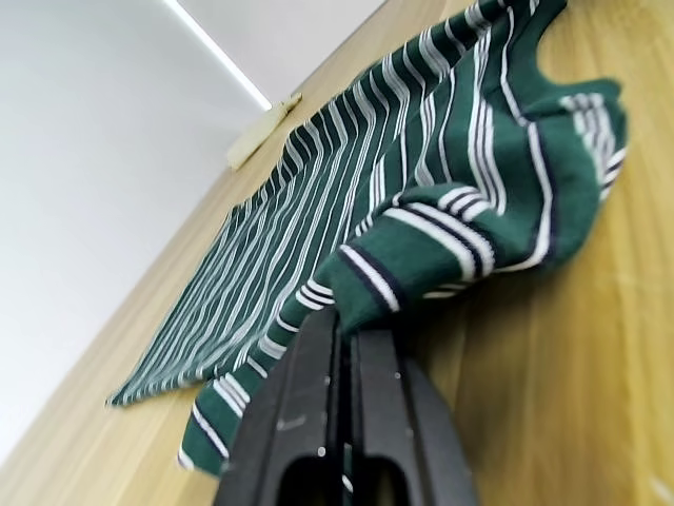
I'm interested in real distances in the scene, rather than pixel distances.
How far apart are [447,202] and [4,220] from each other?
706 mm

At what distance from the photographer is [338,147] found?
266 millimetres

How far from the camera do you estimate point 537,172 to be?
8.4cm

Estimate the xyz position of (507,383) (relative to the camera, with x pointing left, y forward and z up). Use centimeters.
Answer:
(-4.2, 8.2, -2.8)

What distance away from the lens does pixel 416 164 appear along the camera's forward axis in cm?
13.8

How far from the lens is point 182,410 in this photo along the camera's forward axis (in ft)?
0.642

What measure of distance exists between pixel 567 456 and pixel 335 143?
264 millimetres

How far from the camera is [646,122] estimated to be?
0.326ft

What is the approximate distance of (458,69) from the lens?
16.1cm

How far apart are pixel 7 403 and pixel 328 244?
1.915ft

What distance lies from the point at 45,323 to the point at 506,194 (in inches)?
26.62

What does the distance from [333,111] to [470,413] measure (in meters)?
0.251

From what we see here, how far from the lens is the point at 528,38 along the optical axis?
16.0cm

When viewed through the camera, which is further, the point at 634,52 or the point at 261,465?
the point at 634,52

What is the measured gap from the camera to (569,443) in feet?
0.222

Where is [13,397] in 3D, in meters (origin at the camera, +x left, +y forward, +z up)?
(0.481, 0.457, -0.182)

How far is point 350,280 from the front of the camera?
0.080 meters

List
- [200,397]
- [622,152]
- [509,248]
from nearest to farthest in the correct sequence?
1. [509,248]
2. [622,152]
3. [200,397]

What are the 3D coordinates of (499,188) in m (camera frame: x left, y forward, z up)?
(-0.045, 0.091, 0.024)

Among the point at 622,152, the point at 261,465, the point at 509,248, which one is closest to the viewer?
the point at 261,465

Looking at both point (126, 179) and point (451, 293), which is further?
point (126, 179)

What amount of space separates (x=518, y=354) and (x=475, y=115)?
0.085 meters

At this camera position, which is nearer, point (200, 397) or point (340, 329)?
point (340, 329)
